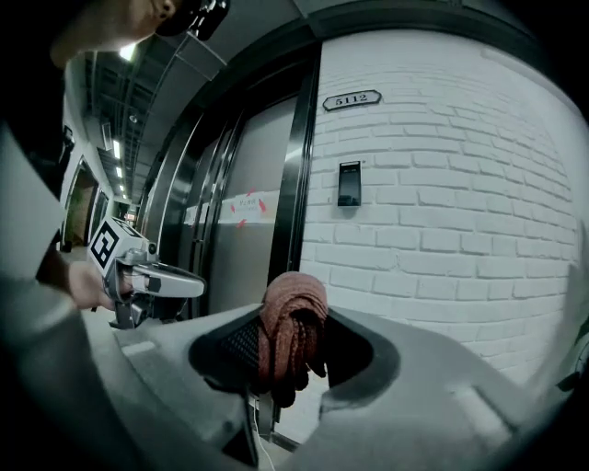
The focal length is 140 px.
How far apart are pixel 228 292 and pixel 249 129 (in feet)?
4.767

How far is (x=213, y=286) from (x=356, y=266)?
1.061 m

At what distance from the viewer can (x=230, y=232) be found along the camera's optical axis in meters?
0.950

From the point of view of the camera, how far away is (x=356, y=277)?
376mm

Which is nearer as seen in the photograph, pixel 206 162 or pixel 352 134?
pixel 352 134

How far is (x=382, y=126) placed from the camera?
1.279 feet

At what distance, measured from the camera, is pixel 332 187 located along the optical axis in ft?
1.480

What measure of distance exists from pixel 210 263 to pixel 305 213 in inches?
38.10

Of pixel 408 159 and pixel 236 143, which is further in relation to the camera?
pixel 236 143

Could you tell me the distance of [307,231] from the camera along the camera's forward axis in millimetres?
470

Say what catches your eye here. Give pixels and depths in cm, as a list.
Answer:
- bunched reddish-brown cloth [293, 322]: 7.6 cm

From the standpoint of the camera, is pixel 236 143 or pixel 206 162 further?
pixel 206 162

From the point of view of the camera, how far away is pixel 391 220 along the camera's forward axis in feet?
1.155

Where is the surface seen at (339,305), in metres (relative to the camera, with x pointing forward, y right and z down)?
(0.385, 0.129, 0.218)

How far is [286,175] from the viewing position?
1.634ft

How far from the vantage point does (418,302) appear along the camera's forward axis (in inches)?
11.14

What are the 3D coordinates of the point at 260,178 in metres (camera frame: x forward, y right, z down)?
(0.888, -0.240, -0.375)

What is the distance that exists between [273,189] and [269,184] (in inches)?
2.43
